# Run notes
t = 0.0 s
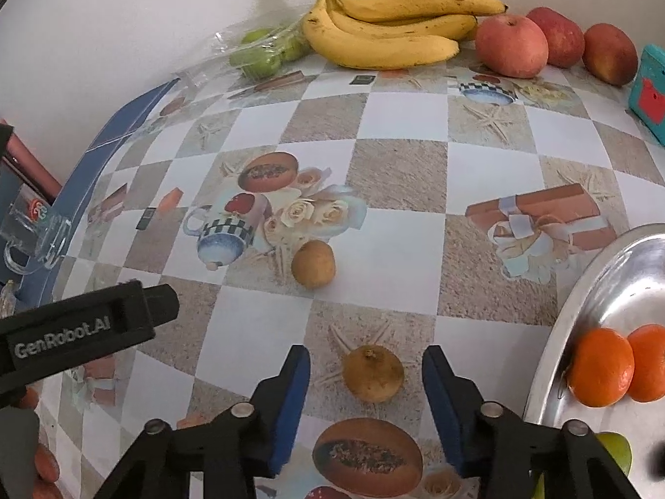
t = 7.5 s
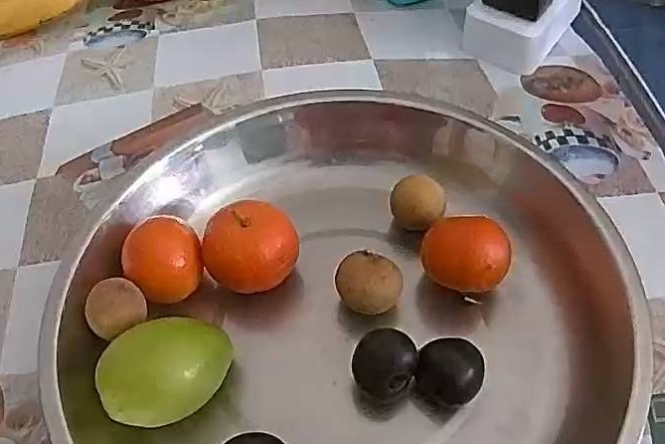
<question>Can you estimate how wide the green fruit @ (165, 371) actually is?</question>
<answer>54 mm</answer>
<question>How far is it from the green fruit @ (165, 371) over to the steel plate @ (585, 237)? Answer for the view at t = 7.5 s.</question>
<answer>177 mm</answer>
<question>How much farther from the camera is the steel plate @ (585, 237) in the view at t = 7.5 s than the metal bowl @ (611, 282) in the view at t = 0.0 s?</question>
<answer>115 mm</answer>
